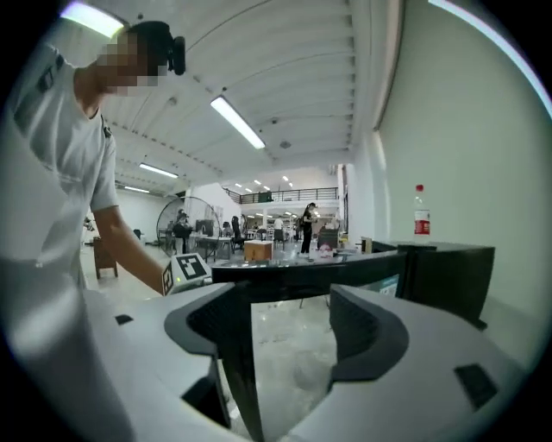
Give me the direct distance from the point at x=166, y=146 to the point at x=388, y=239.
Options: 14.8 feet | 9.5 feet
14.8 feet
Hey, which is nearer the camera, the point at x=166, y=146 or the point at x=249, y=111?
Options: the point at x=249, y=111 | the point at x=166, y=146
the point at x=249, y=111
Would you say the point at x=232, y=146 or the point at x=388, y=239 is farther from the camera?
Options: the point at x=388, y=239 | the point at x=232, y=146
the point at x=232, y=146
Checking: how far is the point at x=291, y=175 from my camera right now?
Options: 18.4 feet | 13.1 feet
18.4 feet
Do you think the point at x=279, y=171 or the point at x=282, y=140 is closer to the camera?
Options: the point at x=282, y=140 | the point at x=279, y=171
the point at x=282, y=140
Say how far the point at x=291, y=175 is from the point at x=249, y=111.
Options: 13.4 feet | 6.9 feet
13.4 feet
